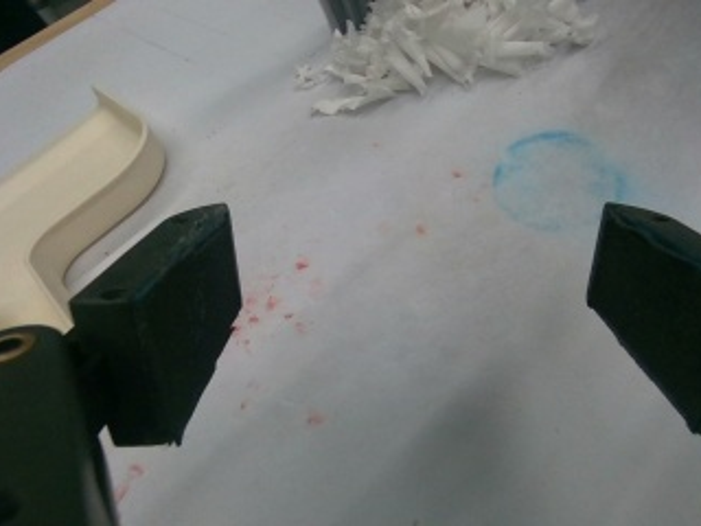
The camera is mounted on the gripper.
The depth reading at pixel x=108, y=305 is 7.2 centimetres.
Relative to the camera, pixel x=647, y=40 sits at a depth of 19.7 centimetres.
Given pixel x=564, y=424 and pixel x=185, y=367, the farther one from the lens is pixel x=564, y=424.
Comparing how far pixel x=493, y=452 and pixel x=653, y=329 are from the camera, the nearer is pixel x=653, y=329.
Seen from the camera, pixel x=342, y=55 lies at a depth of 24.8 centimetres.
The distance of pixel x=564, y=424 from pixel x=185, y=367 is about 9.6 centimetres.
